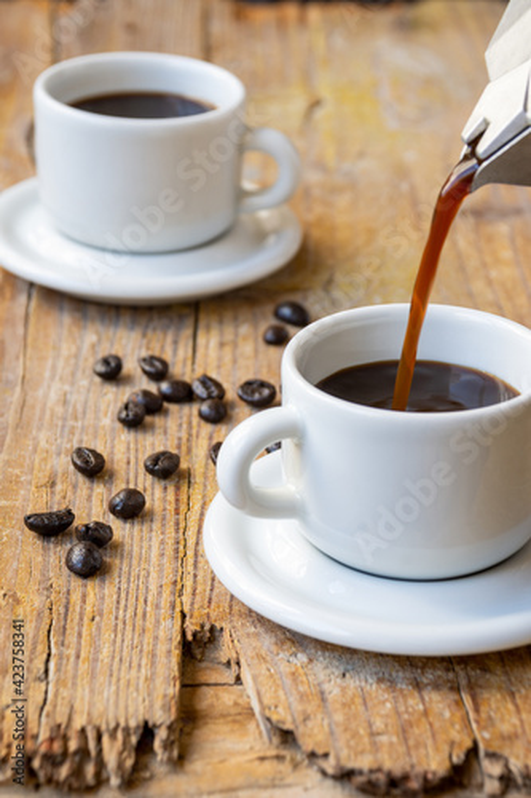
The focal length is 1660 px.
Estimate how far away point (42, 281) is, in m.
0.521
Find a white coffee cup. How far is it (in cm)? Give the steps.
Location: (149, 155)
Endpoints: (37, 136), (298, 177)
Span in the image = sqrt((298 - 37)**2 + (177 - 136)**2) = 264 px
Real span ~ 8.3 cm
Depth = focal length * real span / span in the image = 1660 * 8.3 / 264 = 52.2 cm
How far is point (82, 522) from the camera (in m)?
0.425
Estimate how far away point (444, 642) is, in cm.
36.2
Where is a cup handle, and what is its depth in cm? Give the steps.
Location: (243, 462)
Endpoints: (252, 514), (263, 410)
Span in the image = sqrt((263 - 252)**2 + (514 - 410)**2) = 105 px
Real span ~ 2.4 cm
Depth = focal length * real span / span in the image = 1660 * 2.4 / 105 = 37.9 cm
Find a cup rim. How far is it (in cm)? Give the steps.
Location: (128, 120)
Endpoints: (34, 86), (244, 93)
Span in the image = sqrt((244 - 34)**2 + (93 - 86)**2) = 210 px
Real span ~ 6.7 cm
Depth = focal length * real span / span in the image = 1660 * 6.7 / 210 = 53.0 cm
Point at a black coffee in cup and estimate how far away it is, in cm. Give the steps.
Location: (423, 387)
Endpoints: (318, 383), (517, 391)
Span in the image = sqrt((517 - 318)**2 + (391 - 383)**2) = 199 px
Real span ~ 4.8 cm
Depth = focal length * real span / span in the image = 1660 * 4.8 / 199 = 40.0 cm
